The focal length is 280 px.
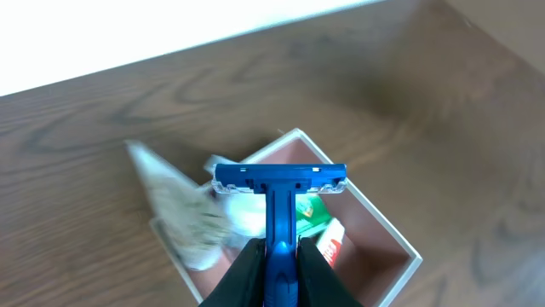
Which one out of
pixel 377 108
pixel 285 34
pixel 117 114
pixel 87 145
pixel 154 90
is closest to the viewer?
pixel 87 145

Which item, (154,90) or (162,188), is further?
(154,90)

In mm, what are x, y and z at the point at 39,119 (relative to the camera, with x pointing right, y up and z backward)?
(-328, 48, -382)

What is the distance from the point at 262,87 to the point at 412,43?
0.397m

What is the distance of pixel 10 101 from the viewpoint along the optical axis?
0.388m

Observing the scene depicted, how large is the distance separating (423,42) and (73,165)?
732 millimetres

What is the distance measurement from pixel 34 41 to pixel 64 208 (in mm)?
223

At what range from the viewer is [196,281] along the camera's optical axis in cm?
29.4

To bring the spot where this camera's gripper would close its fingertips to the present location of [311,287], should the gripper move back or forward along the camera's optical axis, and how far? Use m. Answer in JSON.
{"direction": "back", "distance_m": 0.034}

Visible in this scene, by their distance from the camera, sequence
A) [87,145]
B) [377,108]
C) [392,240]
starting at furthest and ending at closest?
[377,108], [87,145], [392,240]

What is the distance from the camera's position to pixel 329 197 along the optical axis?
0.353 m

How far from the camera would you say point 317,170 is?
0.092 m

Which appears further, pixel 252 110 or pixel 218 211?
pixel 252 110

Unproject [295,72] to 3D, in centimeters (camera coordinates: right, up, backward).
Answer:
(4.0, 15.2, -51.8)

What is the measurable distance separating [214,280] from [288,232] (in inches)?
10.81

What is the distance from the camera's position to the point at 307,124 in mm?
460

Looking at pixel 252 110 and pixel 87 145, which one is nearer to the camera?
pixel 87 145

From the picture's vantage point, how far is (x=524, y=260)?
0.400 m

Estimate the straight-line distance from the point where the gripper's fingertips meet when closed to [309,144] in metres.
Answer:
0.241

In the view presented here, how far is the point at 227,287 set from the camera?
61 mm

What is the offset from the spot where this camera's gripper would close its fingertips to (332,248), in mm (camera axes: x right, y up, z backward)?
(71, -81, -241)

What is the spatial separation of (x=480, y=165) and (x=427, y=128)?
0.108 m

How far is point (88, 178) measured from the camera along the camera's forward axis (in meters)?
0.353

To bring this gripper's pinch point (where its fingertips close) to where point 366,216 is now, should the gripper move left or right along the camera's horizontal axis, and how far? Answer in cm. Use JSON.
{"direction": "right", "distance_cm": 10.3}

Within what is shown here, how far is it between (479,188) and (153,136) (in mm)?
522

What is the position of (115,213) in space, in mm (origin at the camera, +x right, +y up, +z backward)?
(-195, -73, -337)

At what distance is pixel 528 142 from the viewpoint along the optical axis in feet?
1.738
